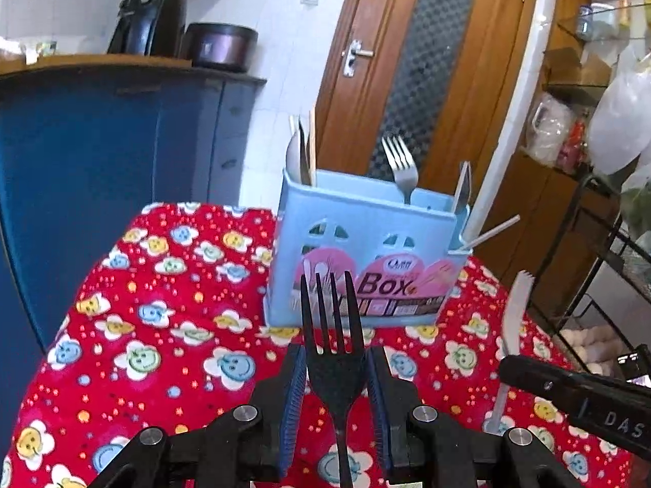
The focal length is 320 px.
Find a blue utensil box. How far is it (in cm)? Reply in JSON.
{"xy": [365, 249], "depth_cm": 25.4}
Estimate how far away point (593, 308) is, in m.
0.565
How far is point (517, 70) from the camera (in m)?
1.088
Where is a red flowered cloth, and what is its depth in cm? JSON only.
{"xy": [152, 331], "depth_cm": 23.3}
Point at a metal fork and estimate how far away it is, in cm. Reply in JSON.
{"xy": [400, 163], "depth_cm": 29.8}
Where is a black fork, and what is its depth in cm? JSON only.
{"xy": [336, 381], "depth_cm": 11.5}
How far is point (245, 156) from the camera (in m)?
1.415
